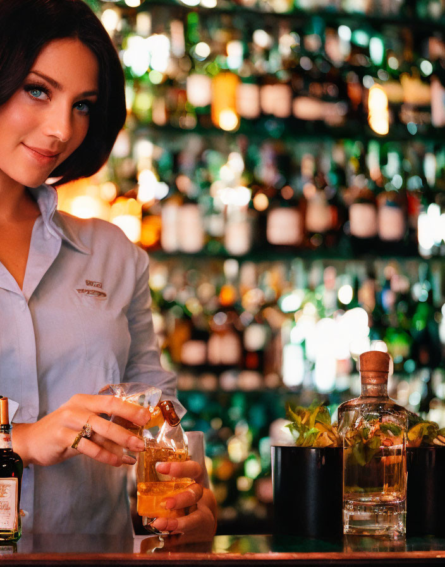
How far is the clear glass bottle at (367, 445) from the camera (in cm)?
148.5
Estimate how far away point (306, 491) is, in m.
1.507
